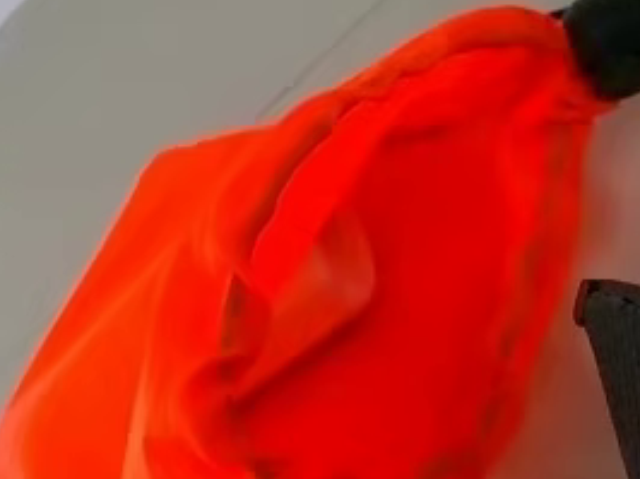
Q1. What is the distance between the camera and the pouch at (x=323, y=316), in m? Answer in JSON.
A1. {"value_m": 0.167}

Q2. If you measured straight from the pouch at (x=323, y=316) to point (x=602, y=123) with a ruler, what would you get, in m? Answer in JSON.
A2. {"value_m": 0.079}

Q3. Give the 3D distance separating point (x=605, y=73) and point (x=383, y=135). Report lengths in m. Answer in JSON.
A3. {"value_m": 0.046}

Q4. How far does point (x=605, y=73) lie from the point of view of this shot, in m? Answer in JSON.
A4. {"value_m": 0.187}

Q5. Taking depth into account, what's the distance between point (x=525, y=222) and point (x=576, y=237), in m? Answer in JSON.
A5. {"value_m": 0.013}

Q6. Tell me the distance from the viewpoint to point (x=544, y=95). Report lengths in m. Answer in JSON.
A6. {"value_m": 0.186}

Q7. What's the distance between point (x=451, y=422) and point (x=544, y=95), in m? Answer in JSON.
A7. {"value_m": 0.064}

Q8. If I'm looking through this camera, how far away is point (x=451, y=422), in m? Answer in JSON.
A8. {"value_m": 0.171}

